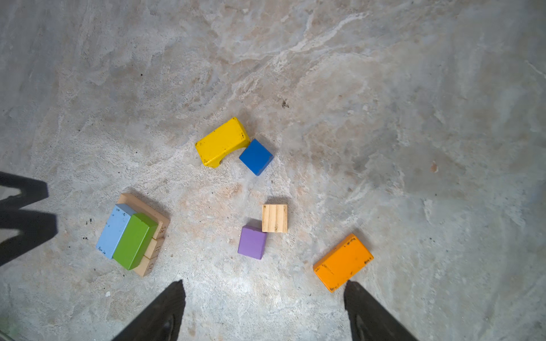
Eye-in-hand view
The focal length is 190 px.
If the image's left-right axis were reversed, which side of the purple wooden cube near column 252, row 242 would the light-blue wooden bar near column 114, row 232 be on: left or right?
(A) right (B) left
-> (A)
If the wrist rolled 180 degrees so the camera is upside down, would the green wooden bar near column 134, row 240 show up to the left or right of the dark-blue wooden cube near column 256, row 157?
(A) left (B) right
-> (B)
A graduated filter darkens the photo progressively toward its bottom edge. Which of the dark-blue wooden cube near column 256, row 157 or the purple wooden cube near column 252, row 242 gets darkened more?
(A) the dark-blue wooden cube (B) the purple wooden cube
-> (B)
